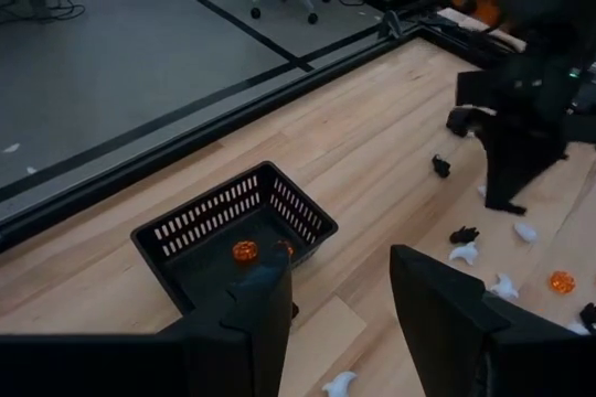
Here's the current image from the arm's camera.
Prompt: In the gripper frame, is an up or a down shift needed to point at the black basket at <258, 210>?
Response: down

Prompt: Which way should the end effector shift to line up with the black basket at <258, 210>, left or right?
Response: left

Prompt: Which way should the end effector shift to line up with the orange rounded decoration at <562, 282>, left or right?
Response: right

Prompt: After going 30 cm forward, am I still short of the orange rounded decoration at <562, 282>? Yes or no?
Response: no

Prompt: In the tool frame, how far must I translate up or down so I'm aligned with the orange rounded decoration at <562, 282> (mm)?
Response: down 161

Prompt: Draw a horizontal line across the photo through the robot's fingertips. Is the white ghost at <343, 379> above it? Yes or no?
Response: no

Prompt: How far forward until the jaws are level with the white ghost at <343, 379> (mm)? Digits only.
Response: 135

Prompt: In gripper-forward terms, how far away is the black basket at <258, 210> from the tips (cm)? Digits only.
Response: 28.3

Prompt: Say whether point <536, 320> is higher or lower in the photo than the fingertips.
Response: lower

